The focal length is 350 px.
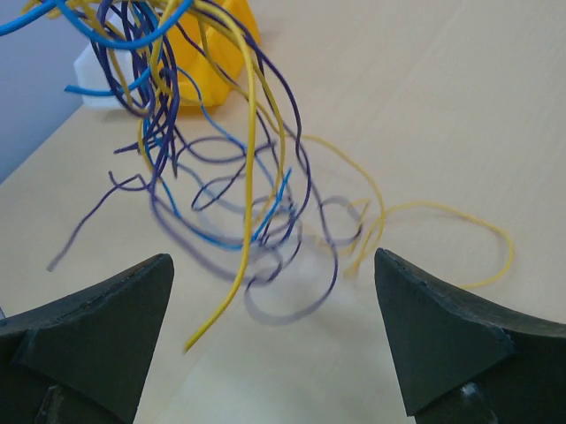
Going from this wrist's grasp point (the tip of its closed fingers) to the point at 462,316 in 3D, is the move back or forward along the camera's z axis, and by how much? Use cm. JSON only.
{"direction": "back", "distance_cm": 7.1}

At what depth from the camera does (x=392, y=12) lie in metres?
0.433

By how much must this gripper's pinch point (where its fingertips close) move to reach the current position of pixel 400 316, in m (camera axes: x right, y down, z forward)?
(0.044, 0.015, -0.032)

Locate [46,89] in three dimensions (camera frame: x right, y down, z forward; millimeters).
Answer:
(-408, -214, 590)

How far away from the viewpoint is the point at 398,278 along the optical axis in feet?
0.388

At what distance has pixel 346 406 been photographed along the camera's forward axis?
0.232 m

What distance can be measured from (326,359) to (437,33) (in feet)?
1.192

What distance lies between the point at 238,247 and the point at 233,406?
133mm

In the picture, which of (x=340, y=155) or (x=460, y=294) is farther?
(x=340, y=155)

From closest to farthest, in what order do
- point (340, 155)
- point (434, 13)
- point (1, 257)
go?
point (340, 155) → point (434, 13) → point (1, 257)

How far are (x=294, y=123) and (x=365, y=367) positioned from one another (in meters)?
0.260

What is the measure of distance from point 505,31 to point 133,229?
1.466 feet

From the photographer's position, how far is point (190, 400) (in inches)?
10.63

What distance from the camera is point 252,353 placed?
27.3 centimetres

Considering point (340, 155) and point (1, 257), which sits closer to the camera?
point (340, 155)

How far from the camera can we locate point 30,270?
41.8cm

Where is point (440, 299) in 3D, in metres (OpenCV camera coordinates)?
(0.040, 0.022, 0.090)

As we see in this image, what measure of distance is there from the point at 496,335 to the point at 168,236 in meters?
0.345

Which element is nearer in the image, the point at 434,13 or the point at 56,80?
the point at 434,13

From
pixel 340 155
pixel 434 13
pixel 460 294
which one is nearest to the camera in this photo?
pixel 460 294

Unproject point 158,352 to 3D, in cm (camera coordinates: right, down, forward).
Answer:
(-10.9, 12.0, 30.2)

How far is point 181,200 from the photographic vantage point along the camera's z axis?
1.280 feet

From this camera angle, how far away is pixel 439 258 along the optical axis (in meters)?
0.261

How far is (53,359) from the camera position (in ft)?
0.239

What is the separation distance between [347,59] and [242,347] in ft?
1.117

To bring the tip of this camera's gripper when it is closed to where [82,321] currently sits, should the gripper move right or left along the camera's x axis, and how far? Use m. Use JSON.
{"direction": "left", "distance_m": 0.043}

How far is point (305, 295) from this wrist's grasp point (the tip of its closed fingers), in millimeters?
143
